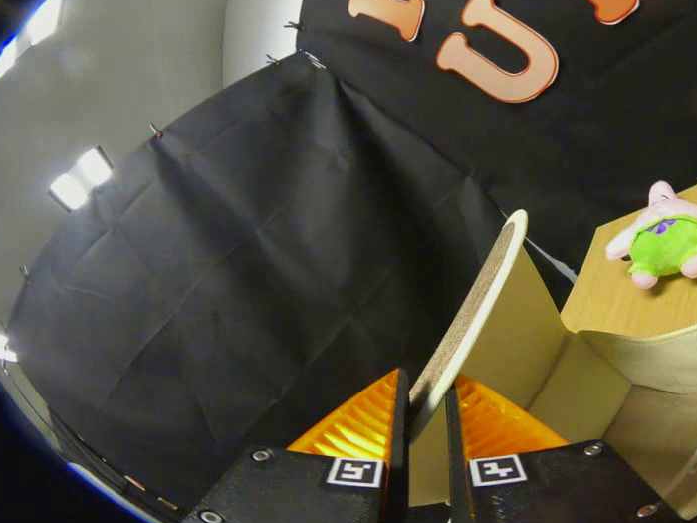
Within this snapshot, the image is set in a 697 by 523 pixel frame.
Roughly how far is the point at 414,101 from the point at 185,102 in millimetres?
2710

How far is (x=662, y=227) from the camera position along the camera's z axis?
29.3 cm

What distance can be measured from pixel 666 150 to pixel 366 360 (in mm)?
962

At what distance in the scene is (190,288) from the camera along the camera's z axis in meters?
0.850

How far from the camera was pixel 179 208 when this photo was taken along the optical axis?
92.5cm

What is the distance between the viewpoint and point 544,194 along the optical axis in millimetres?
842

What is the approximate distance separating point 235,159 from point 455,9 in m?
0.839

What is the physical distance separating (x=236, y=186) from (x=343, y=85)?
0.642 metres

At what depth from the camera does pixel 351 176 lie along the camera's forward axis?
98.7cm

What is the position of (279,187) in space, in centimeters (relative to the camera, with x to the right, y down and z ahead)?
(-22.2, -25.4, 98.0)

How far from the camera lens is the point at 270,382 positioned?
79.1 cm

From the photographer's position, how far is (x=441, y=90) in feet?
2.744

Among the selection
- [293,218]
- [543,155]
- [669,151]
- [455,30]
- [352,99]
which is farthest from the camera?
[352,99]

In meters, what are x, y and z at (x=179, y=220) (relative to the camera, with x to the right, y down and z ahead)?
(-0.531, -0.128, 0.912)

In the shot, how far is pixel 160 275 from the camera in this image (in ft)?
2.799

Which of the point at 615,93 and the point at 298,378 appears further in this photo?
the point at 298,378

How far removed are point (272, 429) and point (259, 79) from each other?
4.699 feet

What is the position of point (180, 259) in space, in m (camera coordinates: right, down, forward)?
(-0.498, 0.003, 0.873)

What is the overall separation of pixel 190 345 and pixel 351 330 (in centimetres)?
45.6

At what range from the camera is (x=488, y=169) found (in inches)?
37.35

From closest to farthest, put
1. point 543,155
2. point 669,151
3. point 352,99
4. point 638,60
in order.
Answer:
point 638,60
point 669,151
point 543,155
point 352,99

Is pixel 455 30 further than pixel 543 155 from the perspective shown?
No

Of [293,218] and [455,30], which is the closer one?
[455,30]
